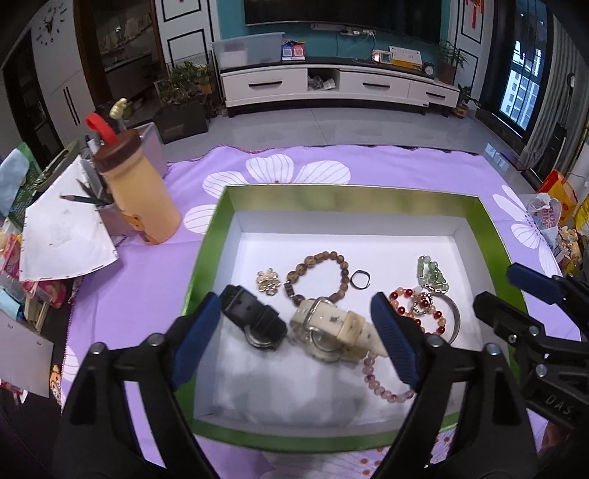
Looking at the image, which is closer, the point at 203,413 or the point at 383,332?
the point at 383,332

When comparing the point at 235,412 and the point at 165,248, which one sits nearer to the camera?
the point at 235,412

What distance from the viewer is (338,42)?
1.34 meters

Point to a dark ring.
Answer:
(360, 279)

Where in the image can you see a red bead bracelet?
(416, 306)

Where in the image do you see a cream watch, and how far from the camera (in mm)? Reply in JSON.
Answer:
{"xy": [331, 331], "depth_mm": 136}

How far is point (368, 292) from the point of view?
0.21 metres

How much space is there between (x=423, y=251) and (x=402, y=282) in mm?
54

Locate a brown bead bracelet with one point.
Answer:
[320,275]

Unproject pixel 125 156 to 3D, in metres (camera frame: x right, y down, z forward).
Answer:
(-0.170, -0.078, 0.170)

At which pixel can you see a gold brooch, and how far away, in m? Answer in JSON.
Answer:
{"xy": [268, 282], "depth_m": 0.212}

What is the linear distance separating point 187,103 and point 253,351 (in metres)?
1.66

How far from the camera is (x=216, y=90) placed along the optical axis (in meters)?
1.44

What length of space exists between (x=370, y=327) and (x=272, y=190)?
0.471 ft

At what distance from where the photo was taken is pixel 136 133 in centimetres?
17.9

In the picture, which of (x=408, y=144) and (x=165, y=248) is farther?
(x=408, y=144)

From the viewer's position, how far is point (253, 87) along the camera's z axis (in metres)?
1.35

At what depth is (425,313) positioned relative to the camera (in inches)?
7.31

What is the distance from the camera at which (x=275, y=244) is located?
249 mm

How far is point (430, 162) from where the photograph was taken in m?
0.35

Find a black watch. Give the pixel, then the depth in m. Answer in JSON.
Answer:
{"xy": [254, 318], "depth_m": 0.140}

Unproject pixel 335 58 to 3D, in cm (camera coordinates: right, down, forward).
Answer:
(33.1, -141.8, 140.3)

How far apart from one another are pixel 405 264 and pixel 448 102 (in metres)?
2.18
